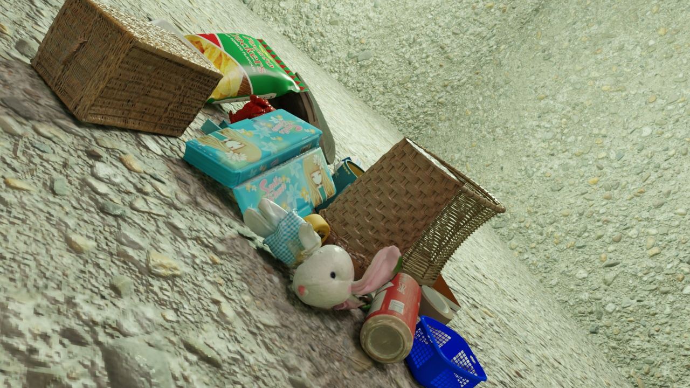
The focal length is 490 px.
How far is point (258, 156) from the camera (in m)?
0.71
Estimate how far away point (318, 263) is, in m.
0.56
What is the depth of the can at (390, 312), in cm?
68.6
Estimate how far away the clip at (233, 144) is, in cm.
83.8
